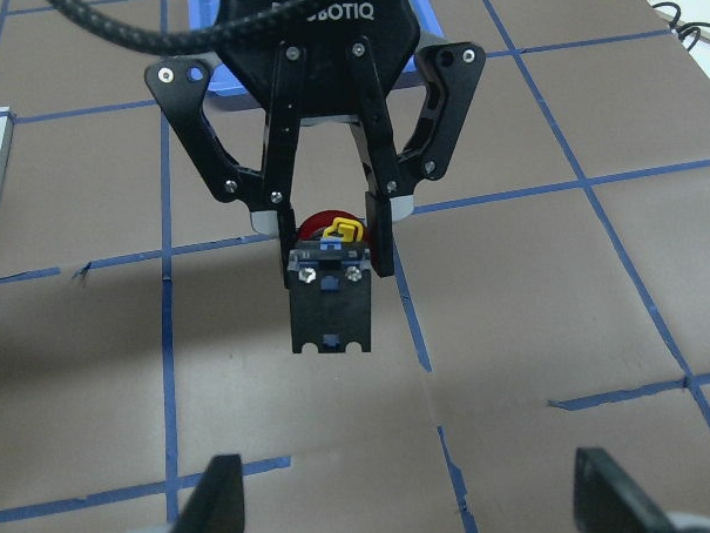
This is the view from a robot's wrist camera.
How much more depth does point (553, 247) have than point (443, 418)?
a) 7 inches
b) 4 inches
b)

